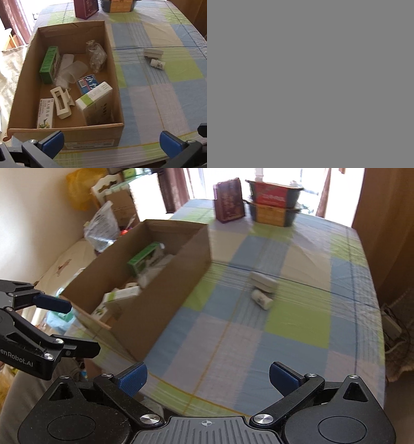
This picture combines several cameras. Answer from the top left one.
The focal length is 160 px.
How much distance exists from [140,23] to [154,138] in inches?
20.29

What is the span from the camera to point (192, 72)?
19.35 inches

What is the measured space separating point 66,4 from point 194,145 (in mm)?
899

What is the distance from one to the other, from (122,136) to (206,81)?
366 millimetres

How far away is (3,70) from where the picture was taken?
0.872 m

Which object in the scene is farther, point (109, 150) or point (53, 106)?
point (53, 106)

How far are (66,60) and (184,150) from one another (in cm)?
48.0

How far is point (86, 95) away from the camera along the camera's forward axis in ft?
0.949

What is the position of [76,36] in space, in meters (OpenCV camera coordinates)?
(-0.088, -0.153, 0.483)

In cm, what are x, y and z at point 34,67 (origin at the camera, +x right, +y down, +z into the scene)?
(-19.3, -4.8, 40.6)

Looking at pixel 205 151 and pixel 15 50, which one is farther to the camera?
pixel 15 50

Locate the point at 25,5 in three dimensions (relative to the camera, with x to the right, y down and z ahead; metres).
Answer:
(-0.937, -0.939, 1.516)

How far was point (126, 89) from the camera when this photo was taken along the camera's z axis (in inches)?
17.75

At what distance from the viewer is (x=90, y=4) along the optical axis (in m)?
0.647

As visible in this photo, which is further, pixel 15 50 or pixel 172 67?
pixel 15 50

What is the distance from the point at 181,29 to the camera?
2.161ft

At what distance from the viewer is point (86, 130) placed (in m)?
0.249

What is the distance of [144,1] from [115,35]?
41.7 cm

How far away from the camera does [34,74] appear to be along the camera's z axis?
404 millimetres

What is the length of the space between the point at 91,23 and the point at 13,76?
65.8 cm

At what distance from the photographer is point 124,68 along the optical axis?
499mm

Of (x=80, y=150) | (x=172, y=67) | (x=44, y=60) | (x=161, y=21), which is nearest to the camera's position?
(x=80, y=150)

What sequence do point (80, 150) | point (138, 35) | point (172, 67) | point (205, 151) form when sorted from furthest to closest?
point (138, 35), point (172, 67), point (80, 150), point (205, 151)
